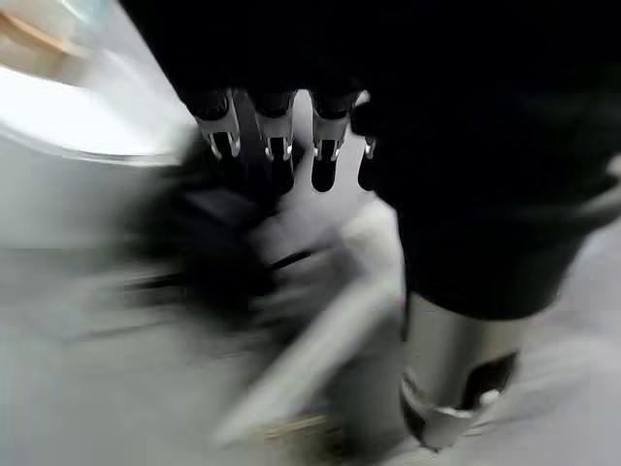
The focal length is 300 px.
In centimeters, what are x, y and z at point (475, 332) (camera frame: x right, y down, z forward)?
(6.4, 3.1, 12.0)

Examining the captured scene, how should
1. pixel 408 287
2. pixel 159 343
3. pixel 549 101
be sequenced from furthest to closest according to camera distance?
pixel 159 343, pixel 408 287, pixel 549 101

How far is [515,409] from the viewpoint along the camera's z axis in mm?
670

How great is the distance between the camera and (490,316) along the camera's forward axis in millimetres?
109

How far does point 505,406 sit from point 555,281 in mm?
757

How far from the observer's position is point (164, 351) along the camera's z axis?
0.912m

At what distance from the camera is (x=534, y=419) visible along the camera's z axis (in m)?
0.628

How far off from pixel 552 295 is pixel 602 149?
0.248 feet

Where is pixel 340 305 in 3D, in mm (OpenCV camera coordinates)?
(56, 119, 689)

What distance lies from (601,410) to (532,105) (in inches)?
30.95

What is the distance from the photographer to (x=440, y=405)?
0.551 feet

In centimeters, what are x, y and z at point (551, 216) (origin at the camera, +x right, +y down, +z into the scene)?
(4.0, -0.6, 5.1)

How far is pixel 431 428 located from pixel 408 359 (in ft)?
0.186

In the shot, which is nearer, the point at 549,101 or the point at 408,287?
the point at 549,101

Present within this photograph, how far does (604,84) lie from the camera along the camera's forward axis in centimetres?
3.4

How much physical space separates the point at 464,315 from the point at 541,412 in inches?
28.74

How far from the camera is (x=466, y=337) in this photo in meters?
0.124

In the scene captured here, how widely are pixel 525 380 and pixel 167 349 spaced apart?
3.165 ft

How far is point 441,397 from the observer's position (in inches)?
6.42

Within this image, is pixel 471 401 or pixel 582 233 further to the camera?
pixel 471 401

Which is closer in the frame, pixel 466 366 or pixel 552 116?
pixel 552 116

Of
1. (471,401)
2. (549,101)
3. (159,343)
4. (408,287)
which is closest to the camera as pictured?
(549,101)

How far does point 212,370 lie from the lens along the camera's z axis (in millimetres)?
977
